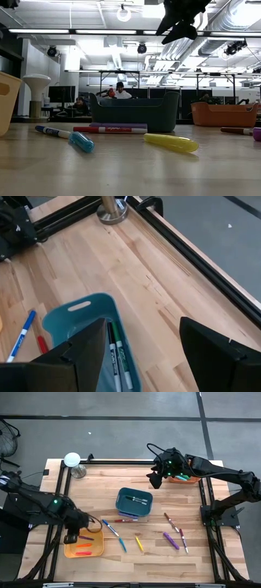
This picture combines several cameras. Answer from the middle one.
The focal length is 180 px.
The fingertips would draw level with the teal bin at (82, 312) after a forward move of 0.237 metres.
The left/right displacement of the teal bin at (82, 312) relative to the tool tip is 0.108 metres to the left.
